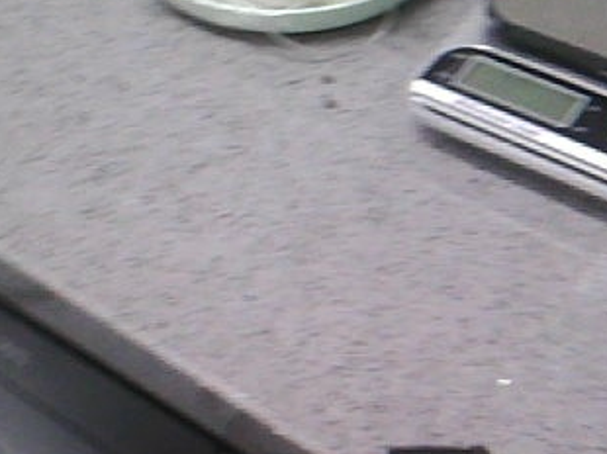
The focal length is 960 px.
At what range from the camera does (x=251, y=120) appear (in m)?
0.45

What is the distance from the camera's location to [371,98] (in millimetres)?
452

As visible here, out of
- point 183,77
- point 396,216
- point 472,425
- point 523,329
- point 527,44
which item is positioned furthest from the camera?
point 183,77

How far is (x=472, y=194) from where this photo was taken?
16.14 inches

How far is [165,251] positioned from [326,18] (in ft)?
0.49

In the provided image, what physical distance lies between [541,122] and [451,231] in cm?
6.1

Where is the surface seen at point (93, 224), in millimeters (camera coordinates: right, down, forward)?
(-88, -1, 408)

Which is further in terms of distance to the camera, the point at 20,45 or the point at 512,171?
the point at 20,45

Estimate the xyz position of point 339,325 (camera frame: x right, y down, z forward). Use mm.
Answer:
(14, 38, 368)

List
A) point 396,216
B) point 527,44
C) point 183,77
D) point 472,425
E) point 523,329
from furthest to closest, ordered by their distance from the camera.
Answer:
1. point 183,77
2. point 527,44
3. point 396,216
4. point 523,329
5. point 472,425

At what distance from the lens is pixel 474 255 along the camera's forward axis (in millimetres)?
388

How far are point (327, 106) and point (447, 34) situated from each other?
0.08 meters

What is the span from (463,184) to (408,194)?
0.080 ft

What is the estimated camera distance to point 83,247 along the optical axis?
0.40 metres

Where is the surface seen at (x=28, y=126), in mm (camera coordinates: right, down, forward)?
(-126, -46, 450)

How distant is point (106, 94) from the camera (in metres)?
0.46

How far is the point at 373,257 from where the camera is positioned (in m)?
0.39

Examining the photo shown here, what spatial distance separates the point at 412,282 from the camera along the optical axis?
381mm

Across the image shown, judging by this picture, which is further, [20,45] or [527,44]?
[20,45]

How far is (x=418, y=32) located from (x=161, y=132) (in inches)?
5.48

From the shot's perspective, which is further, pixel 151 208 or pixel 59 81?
pixel 59 81

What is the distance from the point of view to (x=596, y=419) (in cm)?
33.8

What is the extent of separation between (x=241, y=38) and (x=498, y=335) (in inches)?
8.29
